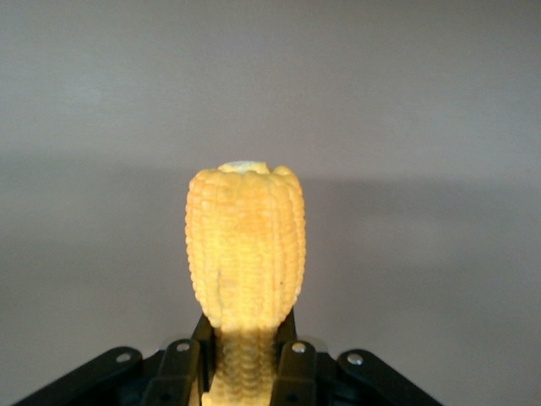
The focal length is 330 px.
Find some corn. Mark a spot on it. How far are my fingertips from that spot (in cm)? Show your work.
Where the fingertips would meet: pixel (251, 323), depth: about 16.4 cm
Corn: pixel (245, 207), depth: about 12.2 cm
Ahead = object depth - fingertip depth = 12.2 - 16.4 = -4.2 cm
Right of the fingertips: about 0.1 cm
Down from the fingertips: about -5.9 cm
Total distance = sqrt(ahead^2 + right^2 + down^2) = sqrt((-4.2)^2 + 0.1^2 + (-5.9)^2) = 7.2 cm
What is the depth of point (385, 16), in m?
0.242
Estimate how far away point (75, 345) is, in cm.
30.4
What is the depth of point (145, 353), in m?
0.304
